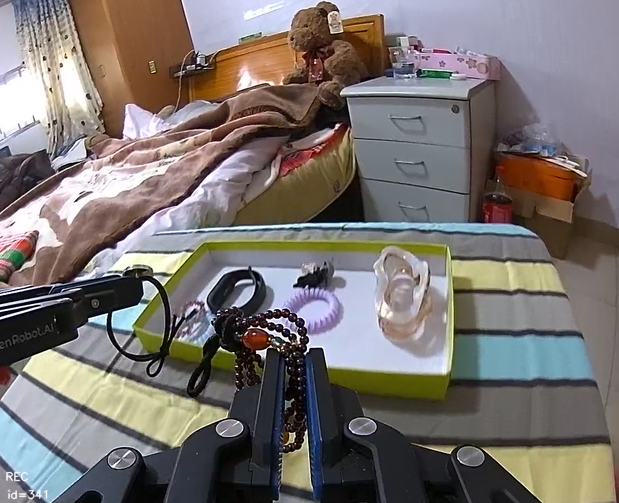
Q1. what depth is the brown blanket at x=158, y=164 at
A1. Roughly 120.8 centimetres.

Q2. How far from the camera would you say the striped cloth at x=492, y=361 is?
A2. Roughly 23.8 centimetres.

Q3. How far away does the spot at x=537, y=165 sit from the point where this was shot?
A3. Roughly 95.1 centimetres.

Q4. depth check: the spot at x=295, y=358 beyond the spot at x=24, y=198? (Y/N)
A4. N.

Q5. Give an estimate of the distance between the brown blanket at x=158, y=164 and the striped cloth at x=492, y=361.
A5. Roughly 127.7 centimetres.

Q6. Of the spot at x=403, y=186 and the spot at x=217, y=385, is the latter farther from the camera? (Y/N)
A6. N.

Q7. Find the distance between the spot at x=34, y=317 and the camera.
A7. Roughly 10.4 centimetres.

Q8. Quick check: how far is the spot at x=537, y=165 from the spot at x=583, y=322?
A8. Roughly 52.0 centimetres.

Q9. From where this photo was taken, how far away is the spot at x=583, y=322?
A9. Roughly 79.2 centimetres.

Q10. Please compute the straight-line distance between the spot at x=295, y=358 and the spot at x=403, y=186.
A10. Roughly 103.6 centimetres.

